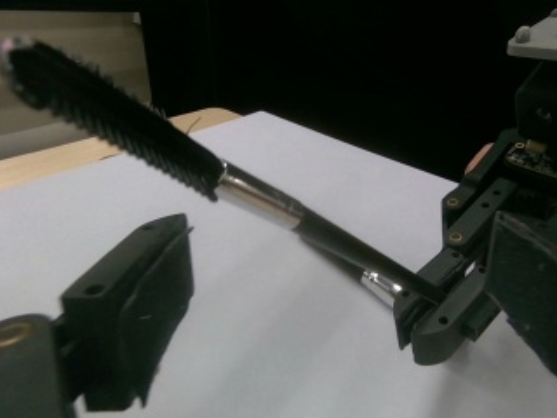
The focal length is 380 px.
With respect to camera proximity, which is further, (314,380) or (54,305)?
(54,305)

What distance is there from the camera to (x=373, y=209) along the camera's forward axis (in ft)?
1.323

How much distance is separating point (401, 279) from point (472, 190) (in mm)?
84

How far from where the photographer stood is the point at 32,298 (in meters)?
0.262

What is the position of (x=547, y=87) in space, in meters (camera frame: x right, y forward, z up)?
(0.110, 0.146, 0.050)

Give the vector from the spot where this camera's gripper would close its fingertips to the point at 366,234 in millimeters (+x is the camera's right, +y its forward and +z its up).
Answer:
(69, 252, -17)

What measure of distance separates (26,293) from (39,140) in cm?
145.0

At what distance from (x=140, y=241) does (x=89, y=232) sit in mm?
277

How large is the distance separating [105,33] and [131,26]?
0.120 metres

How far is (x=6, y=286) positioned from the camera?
0.269 meters

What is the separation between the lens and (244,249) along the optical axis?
0.327 meters

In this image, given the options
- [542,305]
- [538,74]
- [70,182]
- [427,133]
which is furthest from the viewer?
[427,133]

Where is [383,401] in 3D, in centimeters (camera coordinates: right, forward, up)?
(6.4, 22.2, -11.6)

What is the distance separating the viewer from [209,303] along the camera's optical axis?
0.273 metres

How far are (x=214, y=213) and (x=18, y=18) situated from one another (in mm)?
1325

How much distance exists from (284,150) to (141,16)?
3.029ft

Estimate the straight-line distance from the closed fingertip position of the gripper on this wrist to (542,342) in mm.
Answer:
57

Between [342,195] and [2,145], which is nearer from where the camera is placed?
[342,195]

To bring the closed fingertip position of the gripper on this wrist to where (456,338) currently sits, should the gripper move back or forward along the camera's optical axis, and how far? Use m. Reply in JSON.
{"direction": "forward", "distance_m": 0.021}

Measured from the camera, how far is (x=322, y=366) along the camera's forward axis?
238 millimetres

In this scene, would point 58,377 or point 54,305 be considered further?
point 54,305

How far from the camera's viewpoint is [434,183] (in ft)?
1.545

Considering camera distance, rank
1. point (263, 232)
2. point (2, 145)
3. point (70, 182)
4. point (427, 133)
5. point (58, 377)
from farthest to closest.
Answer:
1. point (2, 145)
2. point (427, 133)
3. point (70, 182)
4. point (263, 232)
5. point (58, 377)

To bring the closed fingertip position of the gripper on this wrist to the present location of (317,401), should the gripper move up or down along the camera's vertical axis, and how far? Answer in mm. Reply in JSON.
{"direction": "down", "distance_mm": 105}

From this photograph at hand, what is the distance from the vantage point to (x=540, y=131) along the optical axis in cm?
16.0

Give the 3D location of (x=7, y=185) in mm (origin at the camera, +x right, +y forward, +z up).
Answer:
(-279, 408, 24)

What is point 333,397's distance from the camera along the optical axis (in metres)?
0.221
